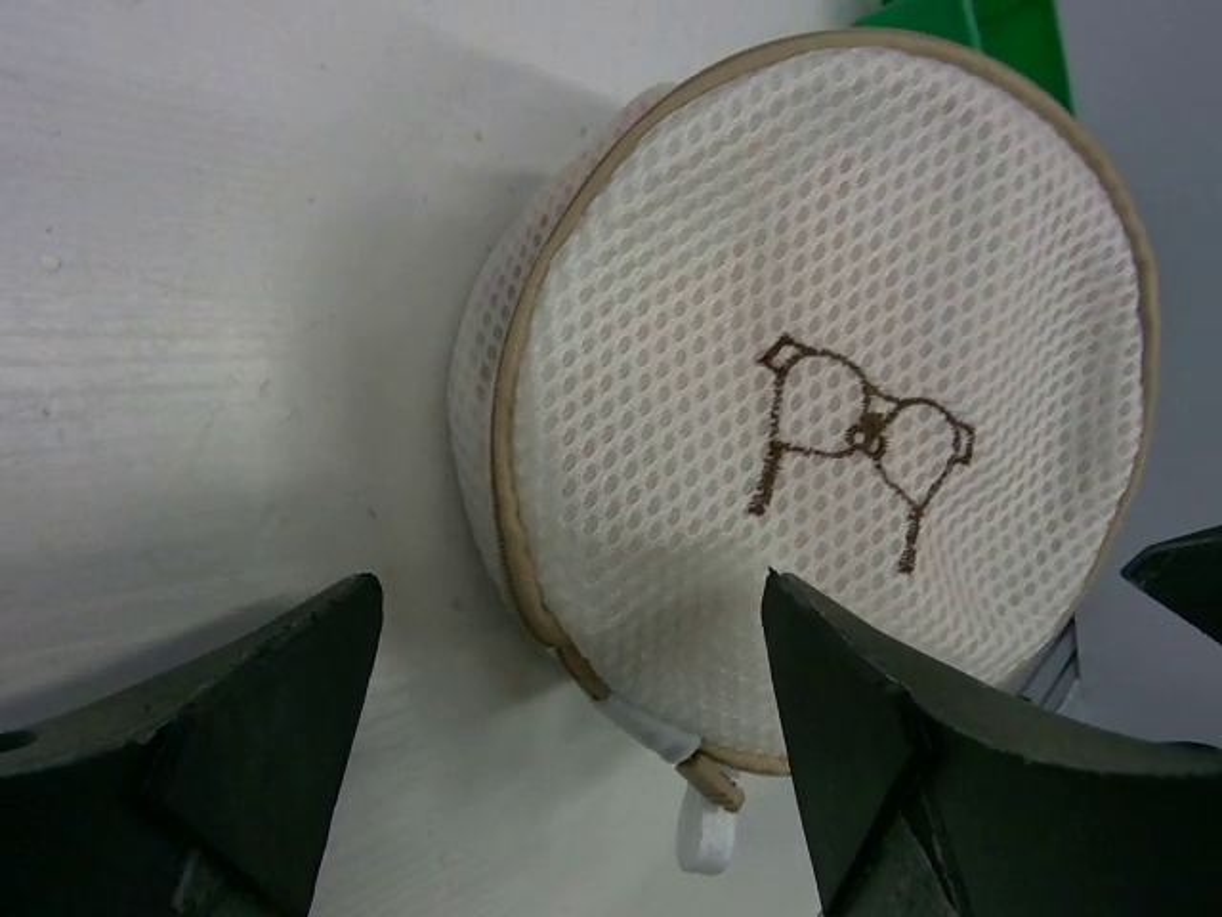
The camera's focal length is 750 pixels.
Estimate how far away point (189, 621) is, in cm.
14.0
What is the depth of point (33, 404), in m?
0.12
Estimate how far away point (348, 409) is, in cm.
16.7
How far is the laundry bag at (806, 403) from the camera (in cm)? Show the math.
Physical span ≈ 16.7 cm
Edge pixels: (504, 592), (1129, 201)
Span in pixels = sqrt((1129 - 504)^2 + (592 - 201)^2) = 737 px
Distance = focal length * physical span / span in pixels = 750 * 16.7 / 737 = 17.0 cm
